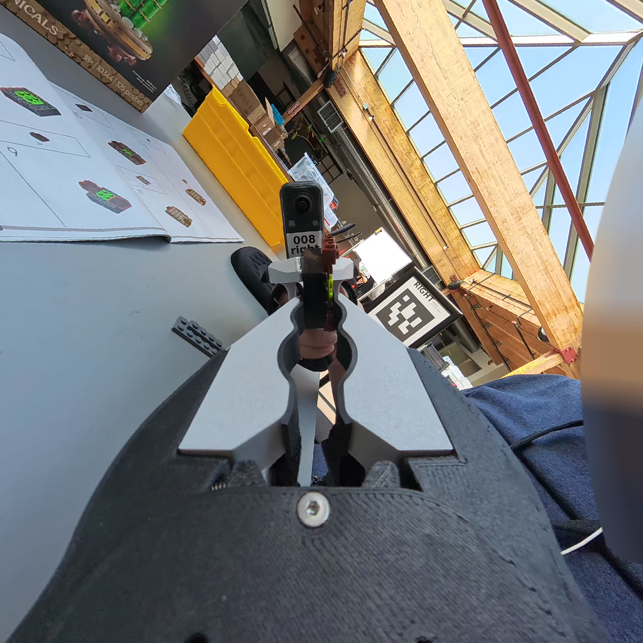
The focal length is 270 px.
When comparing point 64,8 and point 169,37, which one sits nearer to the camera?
point 64,8

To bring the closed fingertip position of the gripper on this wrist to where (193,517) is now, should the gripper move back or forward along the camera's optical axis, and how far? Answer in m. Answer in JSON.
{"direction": "back", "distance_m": 0.104}

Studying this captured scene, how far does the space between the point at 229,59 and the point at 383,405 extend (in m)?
3.75

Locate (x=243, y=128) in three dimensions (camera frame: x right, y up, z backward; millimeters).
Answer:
(-146, 359, -502)

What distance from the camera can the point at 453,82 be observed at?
11.833 feet

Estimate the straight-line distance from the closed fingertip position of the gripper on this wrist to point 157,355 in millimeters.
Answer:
114

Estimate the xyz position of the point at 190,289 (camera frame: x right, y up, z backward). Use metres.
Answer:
(-0.121, 0.030, -0.248)

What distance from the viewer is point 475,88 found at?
11.890 feet

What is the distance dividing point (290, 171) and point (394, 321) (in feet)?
5.05

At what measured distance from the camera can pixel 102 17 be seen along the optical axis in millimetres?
298

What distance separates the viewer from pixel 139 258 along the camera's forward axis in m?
0.21

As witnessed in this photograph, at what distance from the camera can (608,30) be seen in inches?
165.17

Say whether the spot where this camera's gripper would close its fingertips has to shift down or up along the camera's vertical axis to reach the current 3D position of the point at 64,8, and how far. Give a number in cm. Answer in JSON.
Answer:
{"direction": "up", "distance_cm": 30.9}

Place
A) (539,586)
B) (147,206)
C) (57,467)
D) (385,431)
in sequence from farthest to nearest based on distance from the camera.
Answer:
(147,206), (57,467), (385,431), (539,586)

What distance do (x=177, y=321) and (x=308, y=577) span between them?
201 mm

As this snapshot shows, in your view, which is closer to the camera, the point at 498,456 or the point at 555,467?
the point at 498,456

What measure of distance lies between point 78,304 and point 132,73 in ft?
1.29

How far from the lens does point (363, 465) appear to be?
75 millimetres

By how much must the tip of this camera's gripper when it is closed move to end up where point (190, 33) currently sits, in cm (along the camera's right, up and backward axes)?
(-17.0, 36.0, -19.8)

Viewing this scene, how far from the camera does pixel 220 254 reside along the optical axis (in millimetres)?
350

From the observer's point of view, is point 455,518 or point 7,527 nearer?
point 455,518

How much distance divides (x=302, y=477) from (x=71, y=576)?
20.3cm

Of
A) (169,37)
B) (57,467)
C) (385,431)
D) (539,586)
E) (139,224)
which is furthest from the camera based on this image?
(169,37)

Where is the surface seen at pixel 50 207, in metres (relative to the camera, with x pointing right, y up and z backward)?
(-0.170, 0.071, -0.169)

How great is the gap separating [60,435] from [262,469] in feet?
0.33

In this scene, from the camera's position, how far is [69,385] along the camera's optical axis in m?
0.12

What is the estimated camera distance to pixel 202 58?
2.43 m
